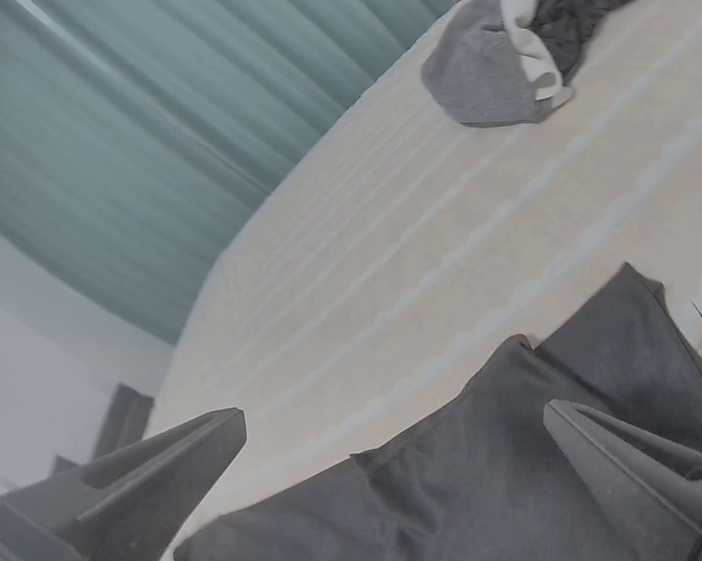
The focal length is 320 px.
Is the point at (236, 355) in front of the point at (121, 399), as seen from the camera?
Yes.
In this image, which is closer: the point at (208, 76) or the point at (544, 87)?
The point at (544, 87).
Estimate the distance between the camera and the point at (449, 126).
39.1cm.
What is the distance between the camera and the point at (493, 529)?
13.1cm.
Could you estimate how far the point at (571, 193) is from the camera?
19.4cm.
